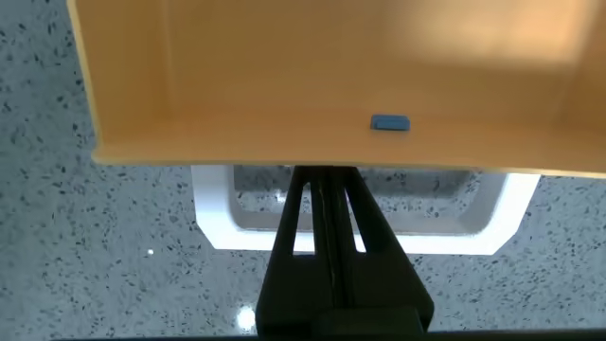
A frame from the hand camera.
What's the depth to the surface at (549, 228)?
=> 0.190m from the camera.
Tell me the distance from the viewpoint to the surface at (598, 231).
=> 0.193m or so.
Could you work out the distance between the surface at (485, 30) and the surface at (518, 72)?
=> ~0.025m
